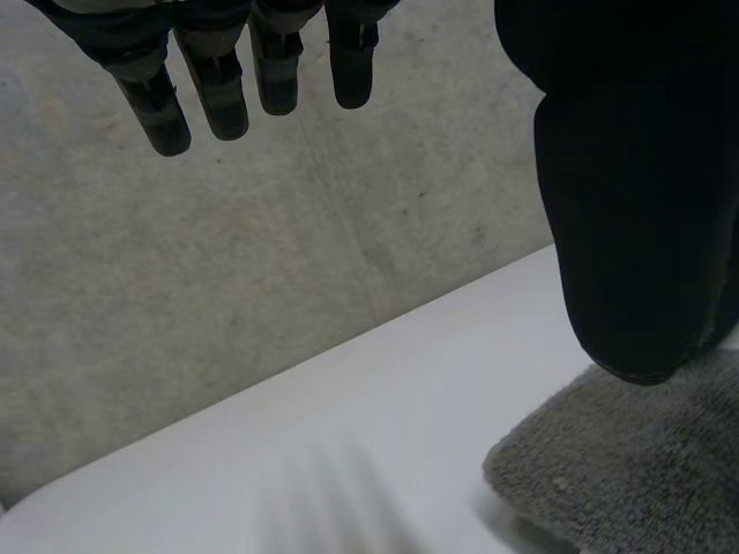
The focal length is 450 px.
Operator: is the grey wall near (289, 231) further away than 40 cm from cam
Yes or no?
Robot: yes
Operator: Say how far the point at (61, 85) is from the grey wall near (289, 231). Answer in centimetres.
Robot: It comes to 33.6 cm.
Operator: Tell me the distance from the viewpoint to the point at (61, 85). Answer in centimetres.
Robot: Depth: 56.5 cm.
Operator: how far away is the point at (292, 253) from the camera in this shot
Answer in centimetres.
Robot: About 67.6 cm from the camera.
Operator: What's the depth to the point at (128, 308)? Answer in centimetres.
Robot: The point at (128, 308) sits about 61.6 cm away.
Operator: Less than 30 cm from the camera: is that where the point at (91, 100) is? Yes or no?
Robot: no
